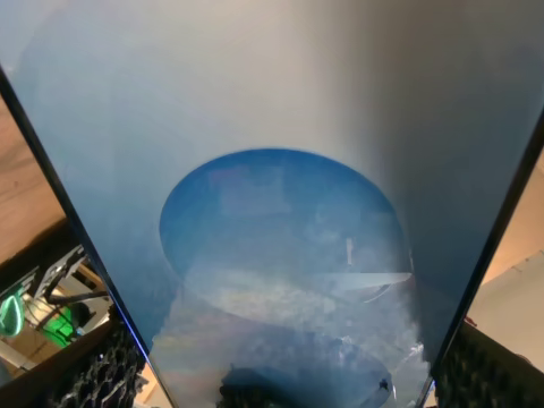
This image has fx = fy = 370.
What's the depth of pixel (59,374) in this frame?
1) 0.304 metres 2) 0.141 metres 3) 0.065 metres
3
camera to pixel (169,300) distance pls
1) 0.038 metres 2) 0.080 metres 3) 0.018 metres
2
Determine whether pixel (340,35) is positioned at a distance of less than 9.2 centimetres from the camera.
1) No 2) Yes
2
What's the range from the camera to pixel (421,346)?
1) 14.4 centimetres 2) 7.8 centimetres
2
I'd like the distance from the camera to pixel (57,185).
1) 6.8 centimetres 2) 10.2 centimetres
1
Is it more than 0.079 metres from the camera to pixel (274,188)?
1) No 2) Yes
1
